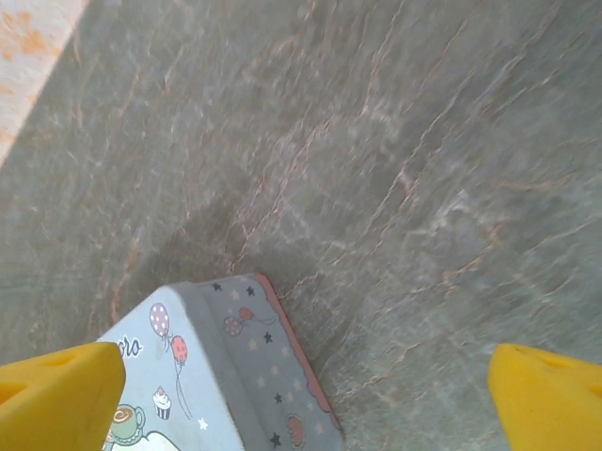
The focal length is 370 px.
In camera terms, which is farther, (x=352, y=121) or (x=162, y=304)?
(x=352, y=121)

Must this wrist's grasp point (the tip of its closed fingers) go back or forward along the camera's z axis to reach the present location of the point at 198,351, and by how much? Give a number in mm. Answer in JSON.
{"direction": "forward", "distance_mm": 82}

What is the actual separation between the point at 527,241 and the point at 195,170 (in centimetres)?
22.5

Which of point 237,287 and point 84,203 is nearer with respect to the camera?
point 237,287

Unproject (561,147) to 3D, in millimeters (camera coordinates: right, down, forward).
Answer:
(113, -33, 161)

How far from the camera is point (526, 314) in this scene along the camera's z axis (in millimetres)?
169

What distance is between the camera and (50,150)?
0.41m

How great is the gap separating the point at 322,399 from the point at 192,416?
78mm

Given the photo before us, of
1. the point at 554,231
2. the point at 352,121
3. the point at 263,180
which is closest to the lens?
the point at 554,231

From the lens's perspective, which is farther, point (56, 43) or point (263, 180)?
point (56, 43)

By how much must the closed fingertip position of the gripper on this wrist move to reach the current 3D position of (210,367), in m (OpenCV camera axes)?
(-0.045, 0.034, 0.080)

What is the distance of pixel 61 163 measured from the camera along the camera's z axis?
0.39 m

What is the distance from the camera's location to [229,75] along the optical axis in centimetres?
26.4

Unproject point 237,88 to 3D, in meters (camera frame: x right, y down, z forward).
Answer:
(-0.048, -0.095, 0.260)

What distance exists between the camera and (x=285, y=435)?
184mm

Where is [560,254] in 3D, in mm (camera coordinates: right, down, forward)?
(113, 14, 162)

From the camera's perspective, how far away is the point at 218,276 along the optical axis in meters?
0.27

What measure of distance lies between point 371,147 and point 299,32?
0.302ft

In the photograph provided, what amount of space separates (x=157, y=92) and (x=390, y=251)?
23.6 centimetres

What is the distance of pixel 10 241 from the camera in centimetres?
46.4

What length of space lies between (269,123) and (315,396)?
0.17 meters

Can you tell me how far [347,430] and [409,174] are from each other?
154 mm

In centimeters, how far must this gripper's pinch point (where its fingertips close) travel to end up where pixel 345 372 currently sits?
13.7

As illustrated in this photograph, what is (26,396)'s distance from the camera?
6.6 centimetres

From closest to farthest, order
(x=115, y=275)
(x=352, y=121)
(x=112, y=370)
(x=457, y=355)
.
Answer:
(x=112, y=370) → (x=457, y=355) → (x=352, y=121) → (x=115, y=275)

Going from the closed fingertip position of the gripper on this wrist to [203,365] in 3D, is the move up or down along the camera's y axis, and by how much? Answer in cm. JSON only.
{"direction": "down", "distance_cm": 3.2}

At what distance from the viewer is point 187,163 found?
288 millimetres
